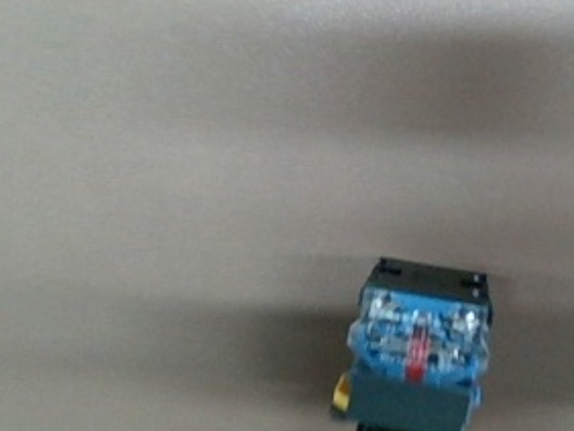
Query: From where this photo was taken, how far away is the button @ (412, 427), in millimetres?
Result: About 204 mm.
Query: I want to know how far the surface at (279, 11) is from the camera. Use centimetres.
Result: It's about 21 cm away.
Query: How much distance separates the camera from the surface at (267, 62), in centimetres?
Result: Roughly 22 cm.
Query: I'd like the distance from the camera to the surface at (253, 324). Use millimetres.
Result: Looks like 239 mm.
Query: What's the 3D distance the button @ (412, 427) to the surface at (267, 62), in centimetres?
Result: It comes to 10 cm.
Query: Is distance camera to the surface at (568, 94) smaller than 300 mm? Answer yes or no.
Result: yes
